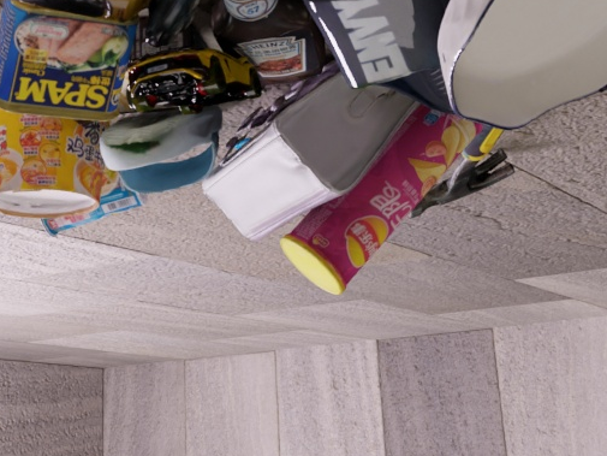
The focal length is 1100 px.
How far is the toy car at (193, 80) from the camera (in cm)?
82.9
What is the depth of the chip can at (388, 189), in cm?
100.6
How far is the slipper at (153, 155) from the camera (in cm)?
101.4
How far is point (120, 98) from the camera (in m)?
0.897
